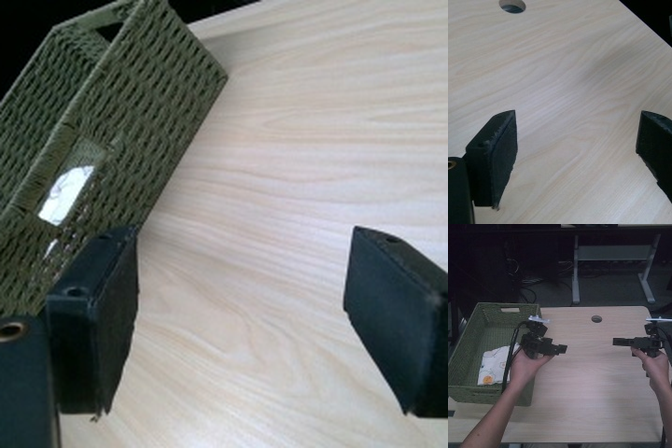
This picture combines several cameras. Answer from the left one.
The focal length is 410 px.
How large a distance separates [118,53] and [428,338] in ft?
1.180

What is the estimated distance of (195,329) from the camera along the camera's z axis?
30.3 cm

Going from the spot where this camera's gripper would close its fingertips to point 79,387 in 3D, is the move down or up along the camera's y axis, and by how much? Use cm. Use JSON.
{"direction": "down", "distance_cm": 2.1}

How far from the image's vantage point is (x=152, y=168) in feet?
1.319

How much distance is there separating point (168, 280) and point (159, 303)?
0.80 inches

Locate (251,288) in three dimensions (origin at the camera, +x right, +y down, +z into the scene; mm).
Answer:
(19, 46, 289)

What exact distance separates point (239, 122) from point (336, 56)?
0.327 ft

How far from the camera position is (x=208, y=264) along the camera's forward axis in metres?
0.325

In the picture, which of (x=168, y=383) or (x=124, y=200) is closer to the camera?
(x=168, y=383)

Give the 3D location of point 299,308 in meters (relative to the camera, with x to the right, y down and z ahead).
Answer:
(0.047, 0.054, 0.259)

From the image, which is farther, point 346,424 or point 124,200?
point 124,200

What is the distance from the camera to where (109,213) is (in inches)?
14.98

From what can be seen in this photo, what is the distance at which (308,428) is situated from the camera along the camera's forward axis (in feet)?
0.732

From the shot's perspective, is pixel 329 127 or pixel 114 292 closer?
pixel 114 292

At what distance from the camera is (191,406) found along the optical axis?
27.5cm

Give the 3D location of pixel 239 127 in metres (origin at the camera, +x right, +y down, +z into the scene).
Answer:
(0.014, -0.090, 0.381)

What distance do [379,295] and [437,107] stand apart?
22.2 cm

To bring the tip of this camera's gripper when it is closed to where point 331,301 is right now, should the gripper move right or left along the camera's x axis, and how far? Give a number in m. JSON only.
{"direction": "right", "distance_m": 0.062}

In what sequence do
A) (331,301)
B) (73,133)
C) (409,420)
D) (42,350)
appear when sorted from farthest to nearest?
(73,133)
(331,301)
(409,420)
(42,350)

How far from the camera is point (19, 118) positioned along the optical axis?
0.540 metres

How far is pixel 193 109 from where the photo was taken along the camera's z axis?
41.9cm

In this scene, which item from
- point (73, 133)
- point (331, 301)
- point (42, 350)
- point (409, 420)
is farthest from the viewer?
point (73, 133)

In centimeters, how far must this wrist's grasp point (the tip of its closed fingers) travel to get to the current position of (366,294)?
3.6

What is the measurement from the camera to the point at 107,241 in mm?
92

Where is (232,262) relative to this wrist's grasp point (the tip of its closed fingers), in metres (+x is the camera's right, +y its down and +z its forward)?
(0.003, 0.021, 0.198)

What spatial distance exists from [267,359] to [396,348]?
18.5 centimetres
